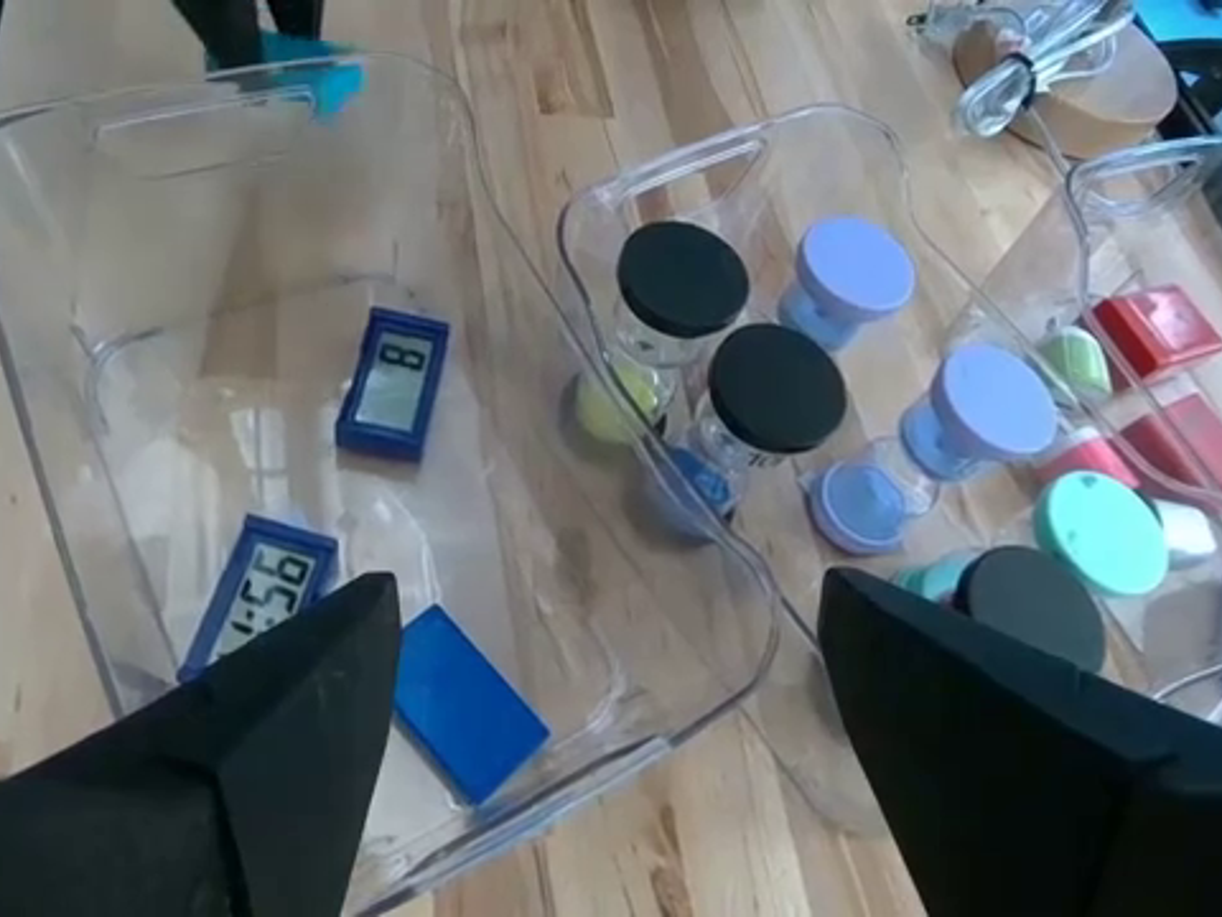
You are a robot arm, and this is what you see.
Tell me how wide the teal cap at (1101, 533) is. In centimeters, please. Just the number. 4.4
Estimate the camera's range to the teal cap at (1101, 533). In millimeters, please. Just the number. 268
